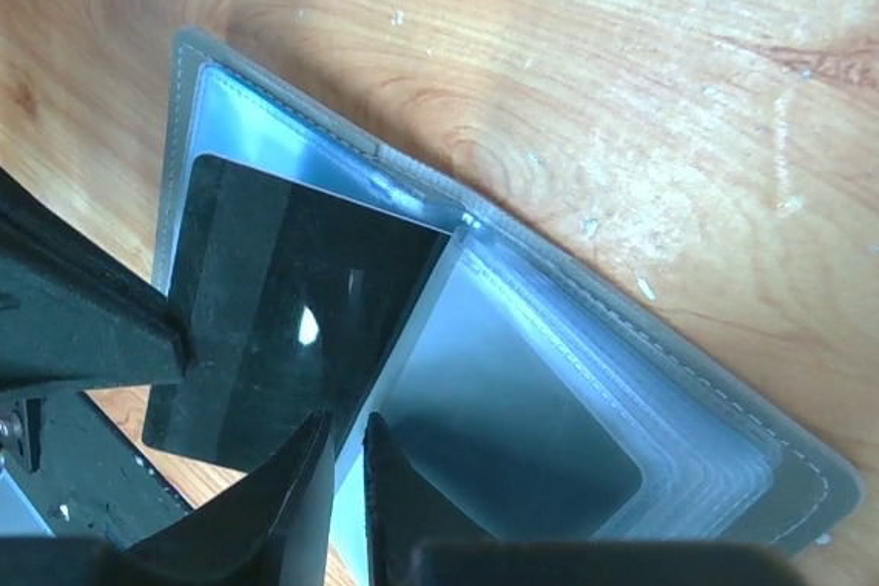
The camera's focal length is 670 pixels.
does the gripper's pointing line pass within 5cm of the small grey bifold card holder seen at (370, 296)
(yes/no) Answer: Yes.
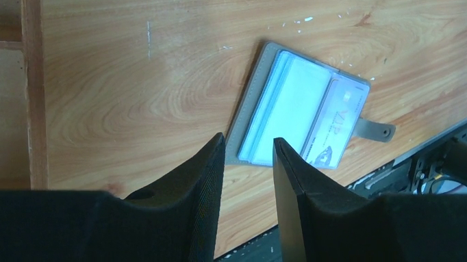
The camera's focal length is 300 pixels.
does the gripper's pointing line pass within 4.3cm of the card holder seen at (304, 98)
(yes/no) Answer: No.
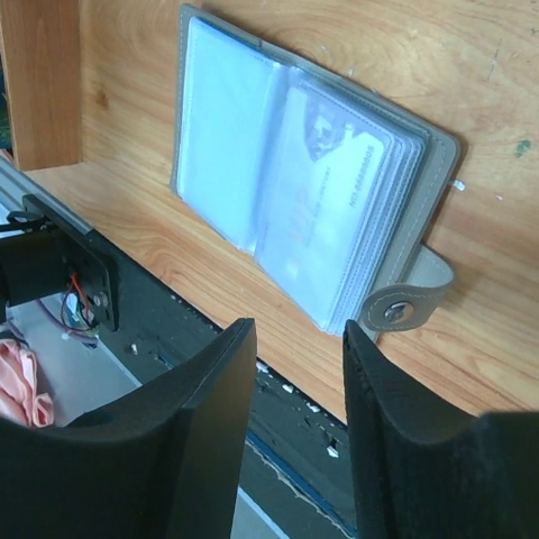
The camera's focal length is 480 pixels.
does the gripper's pointing line pass within 2cm of the strap seen at (400, 305)
(yes/no) Answer: No.
